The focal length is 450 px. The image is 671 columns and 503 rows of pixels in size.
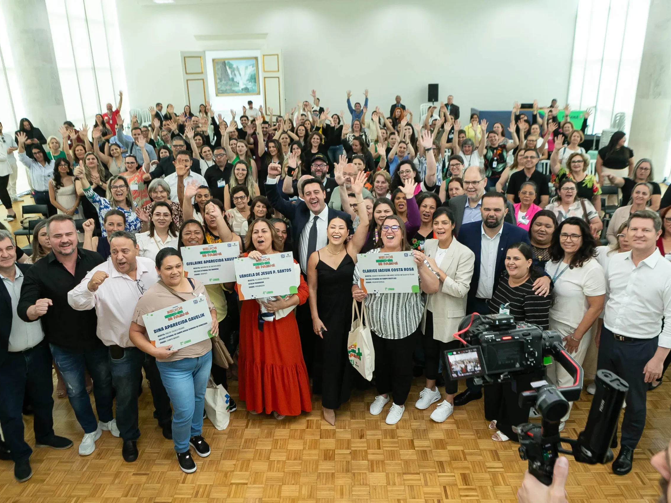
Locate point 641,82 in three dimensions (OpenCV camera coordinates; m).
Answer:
(6.16, -3.41, 9.24)

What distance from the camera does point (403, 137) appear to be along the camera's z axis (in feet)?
25.9

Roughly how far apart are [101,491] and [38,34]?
10915 millimetres

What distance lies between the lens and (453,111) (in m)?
13.3

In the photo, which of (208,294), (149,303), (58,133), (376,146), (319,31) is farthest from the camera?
(319,31)

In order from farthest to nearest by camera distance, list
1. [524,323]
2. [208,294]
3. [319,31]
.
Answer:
[319,31], [208,294], [524,323]

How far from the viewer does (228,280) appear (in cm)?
357

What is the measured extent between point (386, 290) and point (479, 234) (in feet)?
3.00

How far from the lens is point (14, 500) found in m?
3.02

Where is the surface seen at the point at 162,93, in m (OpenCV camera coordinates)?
(-6.68, -6.08, 17.26)

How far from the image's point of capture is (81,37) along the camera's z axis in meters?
14.5

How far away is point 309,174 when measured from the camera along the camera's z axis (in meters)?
6.70

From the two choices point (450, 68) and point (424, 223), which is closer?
point (424, 223)

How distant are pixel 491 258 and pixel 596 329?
3.53 ft

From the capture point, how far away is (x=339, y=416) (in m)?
3.85

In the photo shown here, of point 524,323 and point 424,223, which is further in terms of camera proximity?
point 424,223

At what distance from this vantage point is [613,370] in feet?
10.3

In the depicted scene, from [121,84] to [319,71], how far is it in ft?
25.2

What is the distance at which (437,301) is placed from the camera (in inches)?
138

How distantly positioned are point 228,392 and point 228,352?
1.60ft

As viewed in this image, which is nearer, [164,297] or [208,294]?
[164,297]

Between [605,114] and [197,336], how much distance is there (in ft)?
48.9

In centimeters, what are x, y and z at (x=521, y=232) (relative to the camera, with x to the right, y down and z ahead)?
(143, -14, 352)
